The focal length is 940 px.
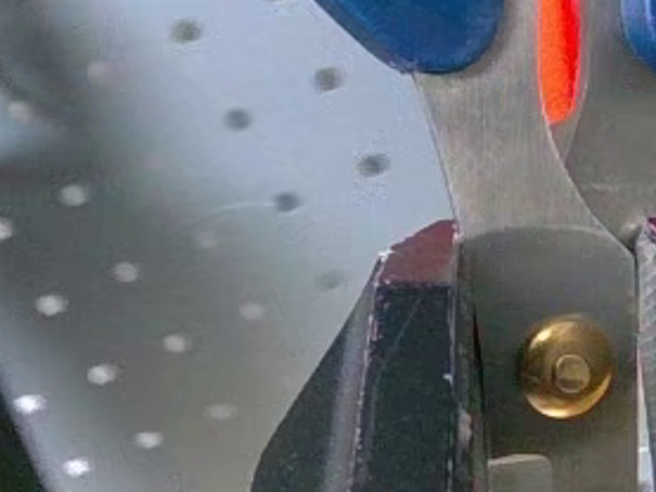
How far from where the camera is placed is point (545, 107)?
0.089 metres

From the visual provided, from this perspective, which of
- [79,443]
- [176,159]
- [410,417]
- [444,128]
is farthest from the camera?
[79,443]

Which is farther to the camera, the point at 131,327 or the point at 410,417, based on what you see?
the point at 131,327

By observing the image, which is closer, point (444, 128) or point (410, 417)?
point (410, 417)

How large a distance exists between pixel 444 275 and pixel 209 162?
17.8 centimetres

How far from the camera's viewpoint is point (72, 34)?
242 millimetres

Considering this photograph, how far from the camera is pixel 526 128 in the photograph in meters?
0.088

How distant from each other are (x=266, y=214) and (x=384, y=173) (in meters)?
0.035

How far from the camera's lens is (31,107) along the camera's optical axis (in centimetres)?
25.3

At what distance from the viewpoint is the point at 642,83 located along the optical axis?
0.290 ft

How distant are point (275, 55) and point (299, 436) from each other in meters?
0.177

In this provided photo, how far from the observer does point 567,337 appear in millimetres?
95

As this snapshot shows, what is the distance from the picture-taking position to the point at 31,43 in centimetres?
24.5

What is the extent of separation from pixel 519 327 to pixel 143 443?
22.7cm

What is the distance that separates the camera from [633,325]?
0.311ft

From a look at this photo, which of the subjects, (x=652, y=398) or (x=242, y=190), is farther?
(x=242, y=190)

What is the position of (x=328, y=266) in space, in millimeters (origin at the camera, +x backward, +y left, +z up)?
(-264, 0, -5)

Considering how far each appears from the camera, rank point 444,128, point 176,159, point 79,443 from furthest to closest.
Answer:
point 79,443
point 176,159
point 444,128

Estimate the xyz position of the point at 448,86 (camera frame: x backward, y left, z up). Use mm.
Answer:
(-87, -11, 15)

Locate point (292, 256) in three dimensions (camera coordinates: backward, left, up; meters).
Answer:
(-0.264, 0.009, -0.003)

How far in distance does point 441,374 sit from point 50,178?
210mm

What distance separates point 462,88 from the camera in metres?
0.087

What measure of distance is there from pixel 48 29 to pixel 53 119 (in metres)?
0.024
